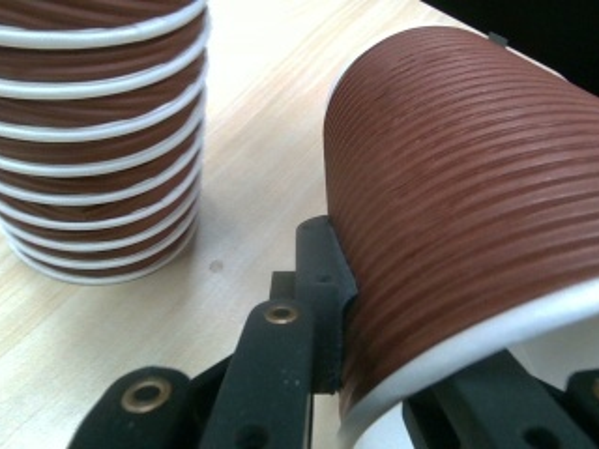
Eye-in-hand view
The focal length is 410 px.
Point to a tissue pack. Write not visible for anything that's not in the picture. not visible
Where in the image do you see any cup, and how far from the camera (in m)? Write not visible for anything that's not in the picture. (504, 216), 0.064 m
